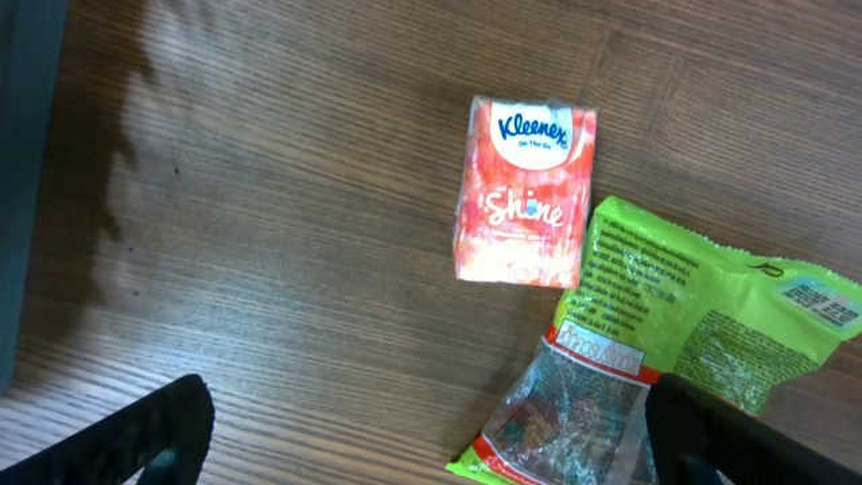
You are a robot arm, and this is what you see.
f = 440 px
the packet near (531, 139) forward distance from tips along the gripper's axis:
0.100 metres
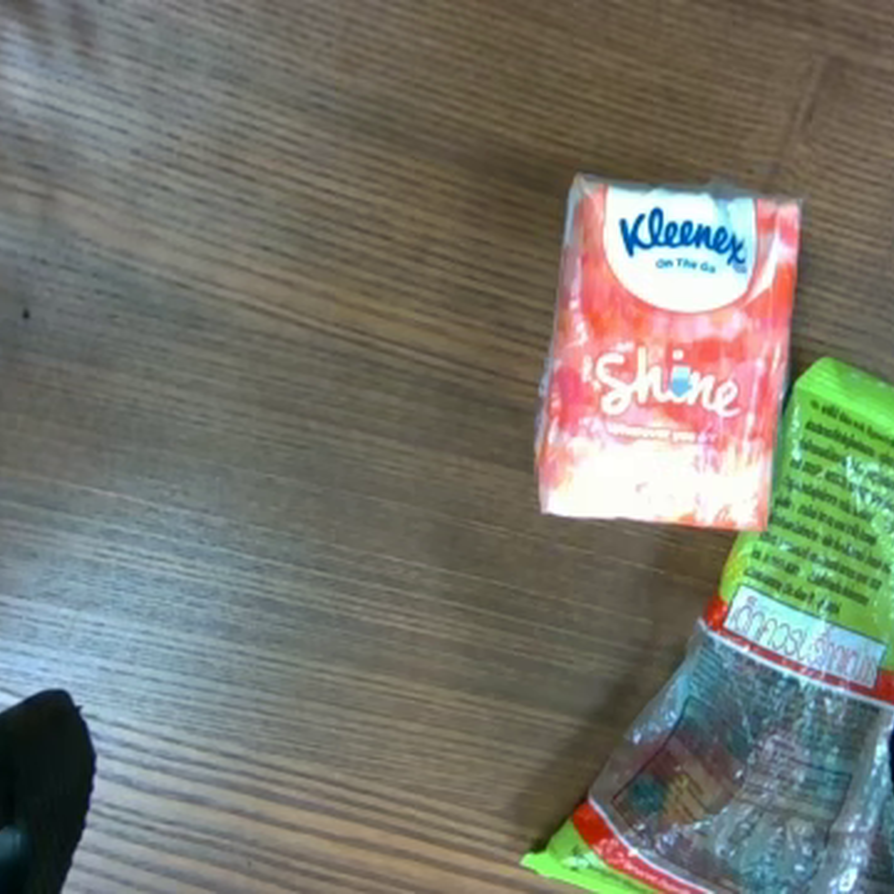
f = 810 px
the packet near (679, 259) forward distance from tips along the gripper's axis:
0.100 metres
